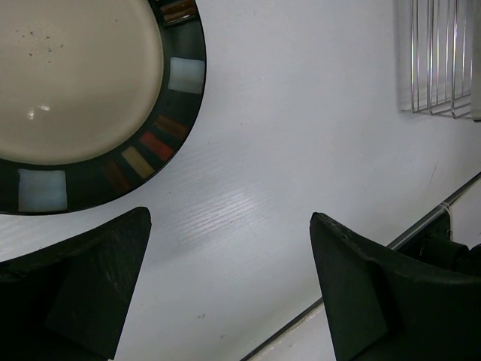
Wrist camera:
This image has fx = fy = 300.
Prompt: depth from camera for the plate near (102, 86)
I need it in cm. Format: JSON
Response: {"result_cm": 21.5}

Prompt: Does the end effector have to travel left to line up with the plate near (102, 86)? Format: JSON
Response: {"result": true}

